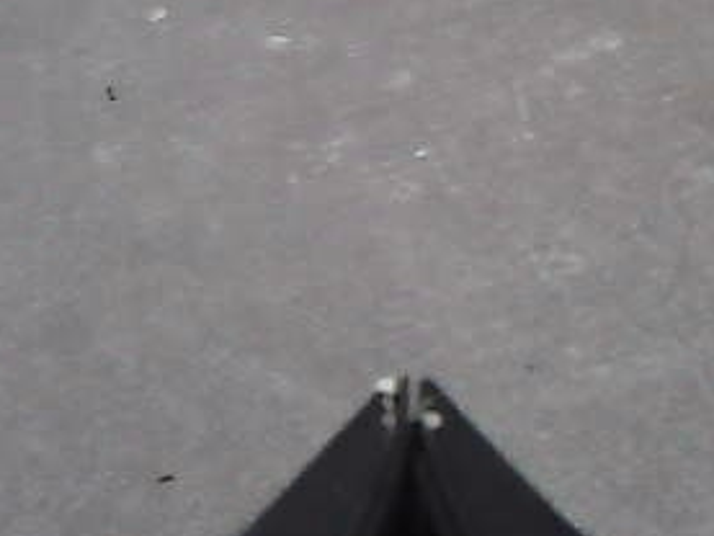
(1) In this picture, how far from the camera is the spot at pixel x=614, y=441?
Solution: 29.8 centimeters
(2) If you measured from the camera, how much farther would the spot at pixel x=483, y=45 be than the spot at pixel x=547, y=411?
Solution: 18.6 centimeters
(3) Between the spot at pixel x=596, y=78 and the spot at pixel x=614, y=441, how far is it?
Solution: 19.9 centimeters
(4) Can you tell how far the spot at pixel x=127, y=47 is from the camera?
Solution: 55.8 centimeters
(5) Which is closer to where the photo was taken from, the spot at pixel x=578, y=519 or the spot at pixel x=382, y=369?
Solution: the spot at pixel x=578, y=519
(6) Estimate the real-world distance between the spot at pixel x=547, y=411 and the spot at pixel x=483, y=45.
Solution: 22.9 centimeters
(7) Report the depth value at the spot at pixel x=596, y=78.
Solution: 45.5 centimeters
